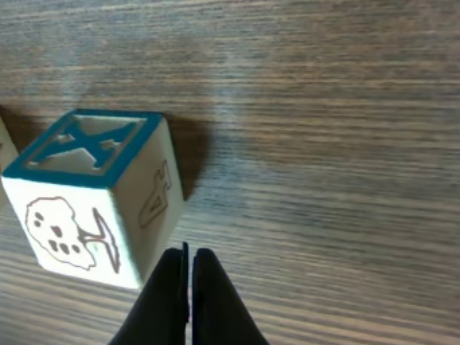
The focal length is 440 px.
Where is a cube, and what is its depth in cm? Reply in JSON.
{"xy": [90, 181], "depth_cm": 8.9}
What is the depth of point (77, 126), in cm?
11.0
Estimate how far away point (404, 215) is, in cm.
10.0
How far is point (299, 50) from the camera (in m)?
0.088
